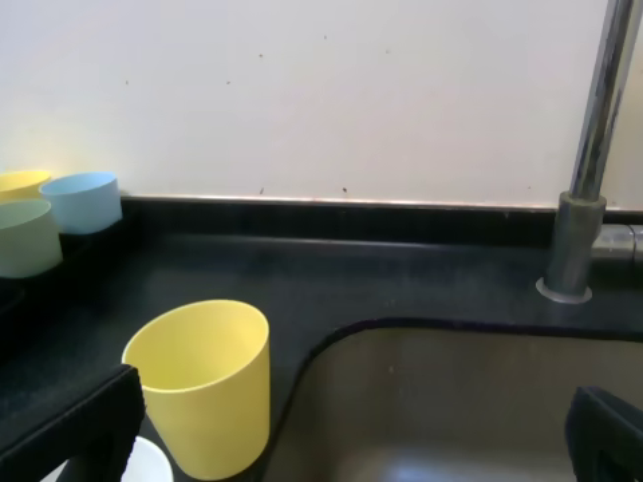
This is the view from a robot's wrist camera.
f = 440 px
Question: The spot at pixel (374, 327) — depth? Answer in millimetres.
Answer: about 385 mm

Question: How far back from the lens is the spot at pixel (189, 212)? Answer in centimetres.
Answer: about 54.9 cm

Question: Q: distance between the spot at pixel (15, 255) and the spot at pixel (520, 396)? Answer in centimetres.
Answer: about 48.0 cm

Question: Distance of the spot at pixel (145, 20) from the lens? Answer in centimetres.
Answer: about 47.7 cm

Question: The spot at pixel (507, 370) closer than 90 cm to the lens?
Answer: yes

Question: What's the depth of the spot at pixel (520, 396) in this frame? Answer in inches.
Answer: about 15.4 in

